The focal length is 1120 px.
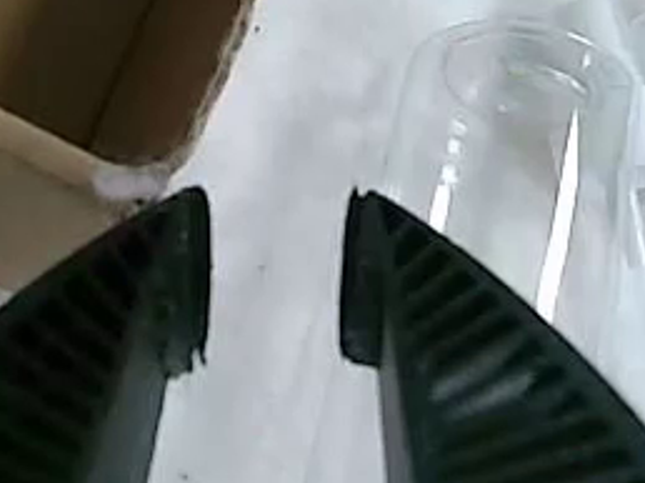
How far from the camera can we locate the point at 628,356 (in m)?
0.240

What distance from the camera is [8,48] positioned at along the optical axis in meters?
0.198

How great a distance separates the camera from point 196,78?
0.484ft

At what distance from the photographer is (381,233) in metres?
0.133

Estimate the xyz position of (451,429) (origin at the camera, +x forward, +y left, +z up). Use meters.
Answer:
(0.102, -0.011, -0.016)

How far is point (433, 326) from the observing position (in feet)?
0.382

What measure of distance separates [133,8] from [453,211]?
0.251 feet

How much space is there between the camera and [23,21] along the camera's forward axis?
201mm

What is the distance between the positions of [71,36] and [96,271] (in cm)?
9.4

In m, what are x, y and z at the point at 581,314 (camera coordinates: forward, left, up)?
(0.239, -0.054, -0.015)

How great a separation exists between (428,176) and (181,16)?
7.2 centimetres

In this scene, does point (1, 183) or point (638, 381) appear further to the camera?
point (638, 381)

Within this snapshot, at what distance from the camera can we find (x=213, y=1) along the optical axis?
16.2 cm

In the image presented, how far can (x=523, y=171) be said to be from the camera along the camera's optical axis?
24.2 cm

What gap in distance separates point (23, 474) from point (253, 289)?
0.113 meters

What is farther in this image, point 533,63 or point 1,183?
point 533,63

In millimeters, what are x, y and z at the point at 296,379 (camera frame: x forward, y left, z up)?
(201, 5, -24)

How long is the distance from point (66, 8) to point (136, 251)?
0.093 metres

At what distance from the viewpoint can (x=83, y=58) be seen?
20.4cm

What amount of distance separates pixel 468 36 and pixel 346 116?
40 mm
